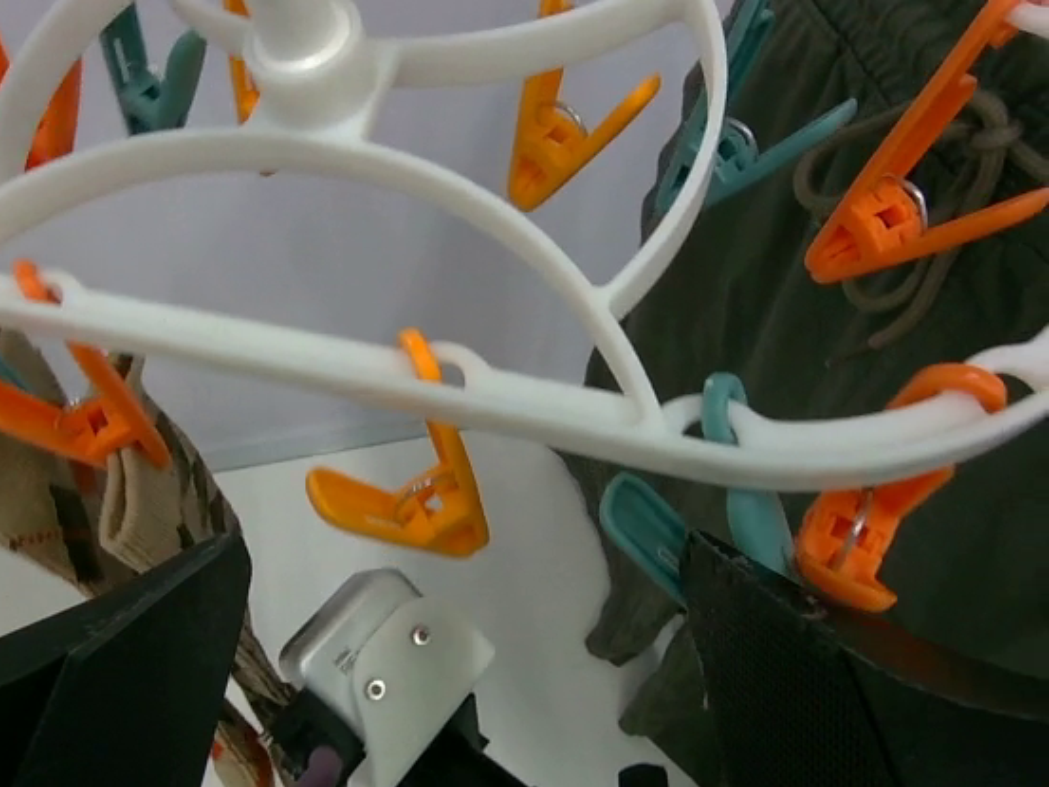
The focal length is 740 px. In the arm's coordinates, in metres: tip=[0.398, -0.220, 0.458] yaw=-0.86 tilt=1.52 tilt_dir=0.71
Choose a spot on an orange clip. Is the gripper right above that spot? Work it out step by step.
Orange clip: at (848, 530)
Going straight down, the gripper lands at: (456, 551)
Gap right in the image ≈ 0.063 m
Gap up in the image ≈ -0.012 m, after correcting for the viewing angle (in raw pixels, the point is above the landing spot)
Image right, in the arm's axes = (cos(yaw), sin(yaw)) = (cos(-0.86), sin(-0.86)) = (0.652, -0.758)
Image up, in the arm's axes = (-sin(yaw), cos(yaw)) = (0.758, 0.652)
Move = gap right · image right + gap up · image up = 0.063 · (0.652, -0.758) + (-0.012) · (0.758, 0.652) = (0.032, -0.056) m
New position = tip + move = (0.398, -0.220) + (0.032, -0.056) = (0.430, -0.276) m
Length of the move = √(0.032² + (-0.056)²) = 0.064 m
Lined up (within 0.02 m)? 0.064 ≥ 0.02, so no
